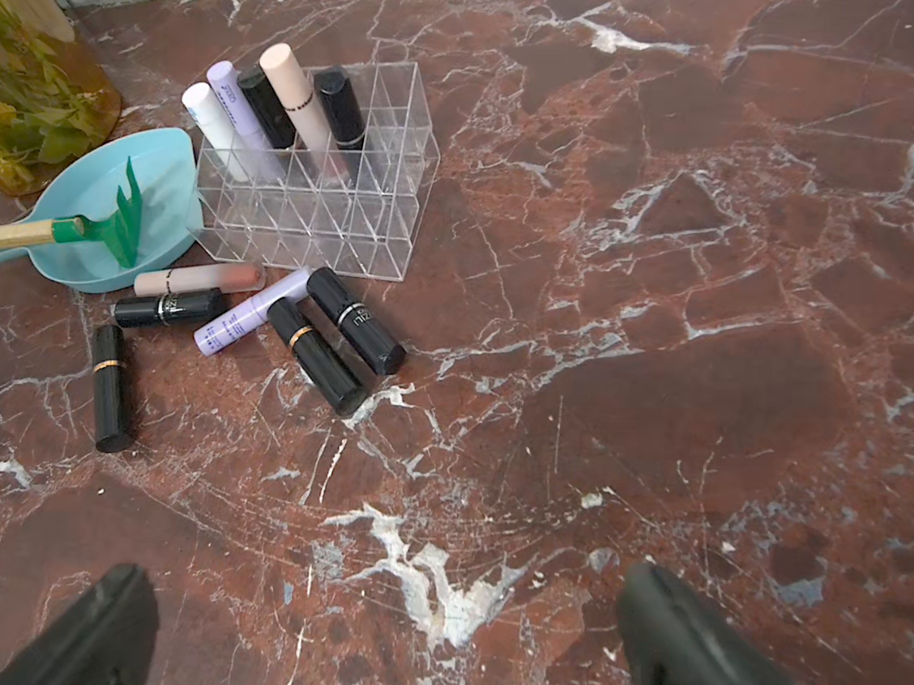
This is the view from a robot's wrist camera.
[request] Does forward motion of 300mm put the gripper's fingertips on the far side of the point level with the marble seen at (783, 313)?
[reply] yes
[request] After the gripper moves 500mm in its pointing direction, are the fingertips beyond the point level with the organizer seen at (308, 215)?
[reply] yes
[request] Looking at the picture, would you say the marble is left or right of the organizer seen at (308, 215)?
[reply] right
